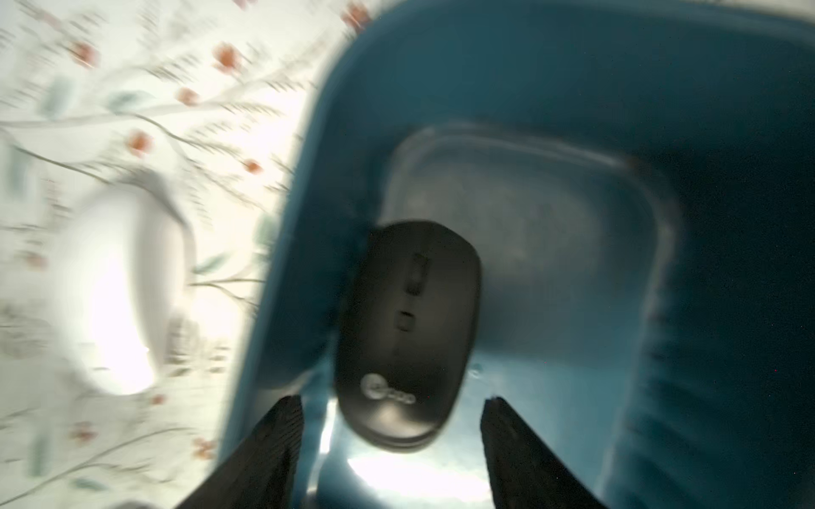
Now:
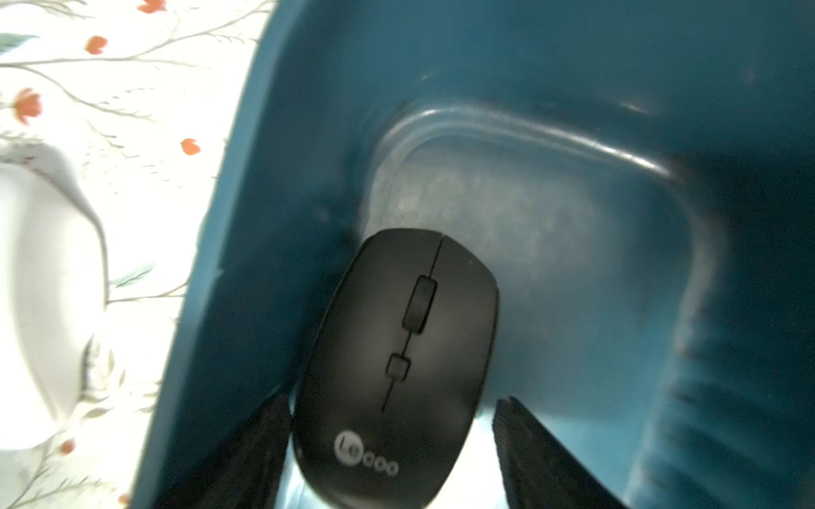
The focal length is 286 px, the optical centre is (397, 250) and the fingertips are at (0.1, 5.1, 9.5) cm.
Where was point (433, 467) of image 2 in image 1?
[441, 395]
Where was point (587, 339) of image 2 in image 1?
[569, 307]
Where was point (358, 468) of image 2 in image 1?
[383, 401]
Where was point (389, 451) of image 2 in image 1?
[405, 385]
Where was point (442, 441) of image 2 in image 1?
[445, 375]
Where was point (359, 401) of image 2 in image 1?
[378, 349]
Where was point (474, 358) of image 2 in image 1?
[464, 312]
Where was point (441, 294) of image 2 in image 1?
[434, 267]
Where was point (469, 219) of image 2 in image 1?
[466, 212]
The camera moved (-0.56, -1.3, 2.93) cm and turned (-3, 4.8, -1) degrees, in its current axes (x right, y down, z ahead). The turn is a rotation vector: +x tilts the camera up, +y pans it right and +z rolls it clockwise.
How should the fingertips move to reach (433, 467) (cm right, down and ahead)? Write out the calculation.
Match in image 1: (441, 395)
Lens distortion: small
Corrected for the turn = (441, 395) rotated by (3, -4.8, 1) degrees = (414, 376)
Disparity in y = 376 - 467 = -91 px
Pixels from centre = 376 - 250 = 126 px
Depth = (focal length × move down - pixels from centre × move ahead) / disparity = (286 × (-1.3) - 126 × 2.93) / (-91) = (-371.8 - 369.18) / (-91) = -740.98 / (-91) = 8.1 cm
Right of the camera ≈ 1.0 cm
Down from the camera ≈ 5.8 cm
Offset = (right, down, depth) - fingertips = (1.0, 5.8, 8.1) - (0.1, 5.1, 9.5) = (0.9, 0.7, -1.4) cm
If I closed now, would that point be between the fingertips? yes
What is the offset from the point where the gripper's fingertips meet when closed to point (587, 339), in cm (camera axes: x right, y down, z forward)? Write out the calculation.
Match in image 1: (569, 307)
Lens distortion: small
Corrected for the turn = (569, 307) rotated by (3, -4.8, 1) degrees = (536, 292)
Disparity in x = 536 - 587 = -51 px
Pixels from centre = 536 - 397 = 139 px
Depth = (focal length × move right - pixels from centre × move ahead) / disparity = (286 × (-0.56) - 139 × 2.93) / (-51) = (-160.16 - 407.27) / (-51) = -567.43 / (-51) = 11.1 cm
Right of the camera ≈ 7.4 cm
Down from the camera ≈ 3.2 cm
Offset = (right, down, depth) - fingertips = (7.4, 3.2, 11.1) - (0.1, 5.1, 9.5) = (7.3, -1.9, 1.6) cm
If I closed now, would that point be between the fingertips? no
